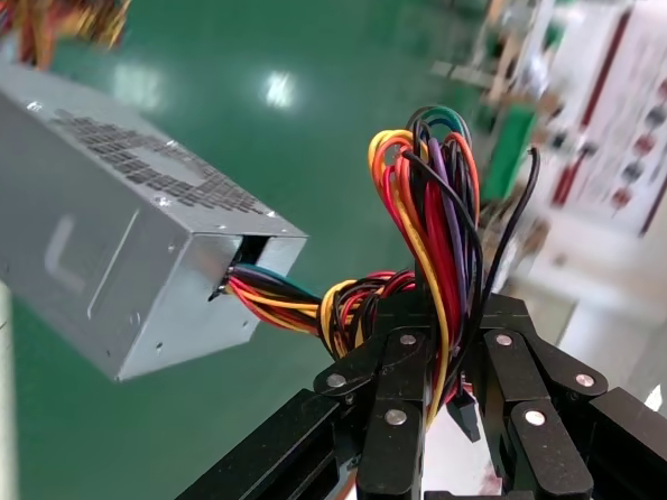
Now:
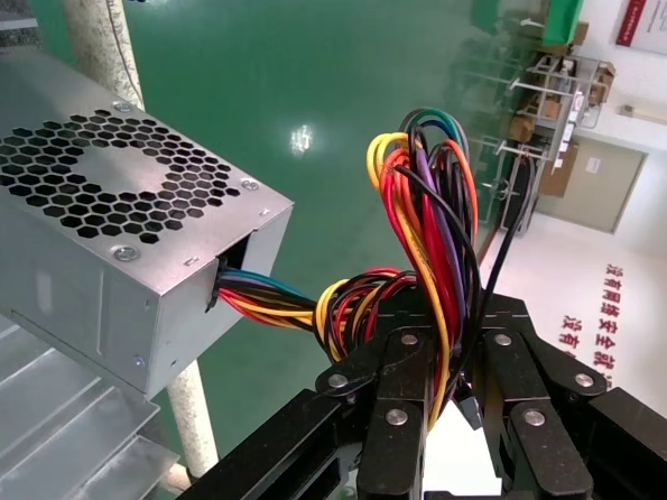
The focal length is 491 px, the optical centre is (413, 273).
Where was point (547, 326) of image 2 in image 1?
[477, 464]
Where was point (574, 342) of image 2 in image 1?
hidden
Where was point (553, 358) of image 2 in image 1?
on the gripper
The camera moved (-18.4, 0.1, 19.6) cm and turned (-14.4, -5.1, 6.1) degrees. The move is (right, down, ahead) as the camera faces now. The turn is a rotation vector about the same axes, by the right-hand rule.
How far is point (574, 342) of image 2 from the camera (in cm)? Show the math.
Same point in image 1: hidden, so can't triangulate
Depth by eye ≈ 628.7 cm
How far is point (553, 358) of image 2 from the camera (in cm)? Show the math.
Same point in image 1: it moves with the camera, so can't triangulate
Depth by eye ≈ 10.9 cm
